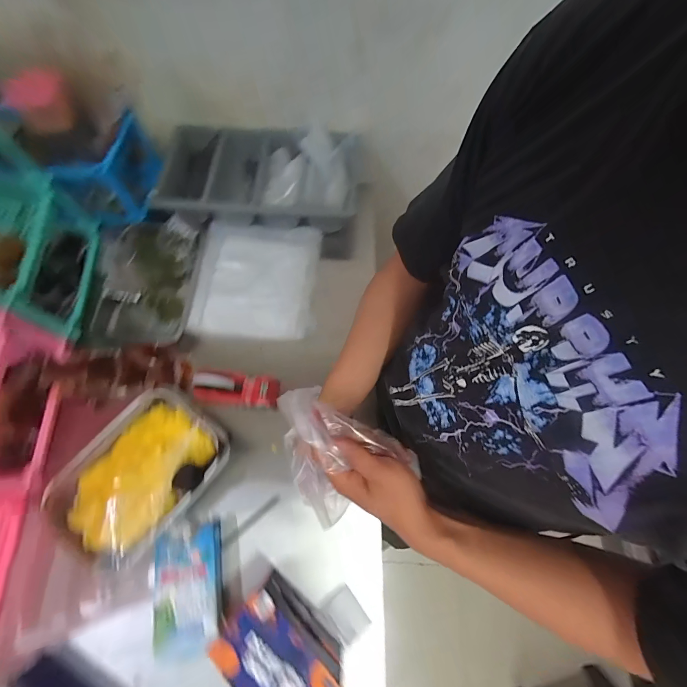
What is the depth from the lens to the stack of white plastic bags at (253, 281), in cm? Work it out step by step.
Opposite edges: (197, 279), (315, 279)
True size across the view ≈ 29.3 cm
Size in pixels = 315 - 197 = 118 px
Focal length ≈ 320 px
Depth = focal length * true size / size in pixels = 320 * 29.3 / 118 = 79.5 cm
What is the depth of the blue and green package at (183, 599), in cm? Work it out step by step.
Opposite edges: (190, 532), (190, 656)
True size across the view ≈ 21.8 cm
Size in pixels = 656 - 532 = 124 px
Depth = focal length * true size / size in pixels = 320 * 21.8 / 124 = 56.3 cm
